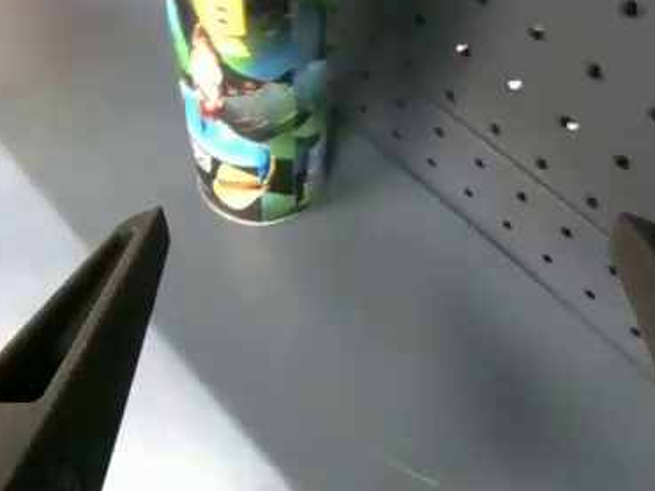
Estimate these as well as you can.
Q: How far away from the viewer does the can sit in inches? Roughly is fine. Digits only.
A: 9
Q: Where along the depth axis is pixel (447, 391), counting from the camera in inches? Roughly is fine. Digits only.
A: 11
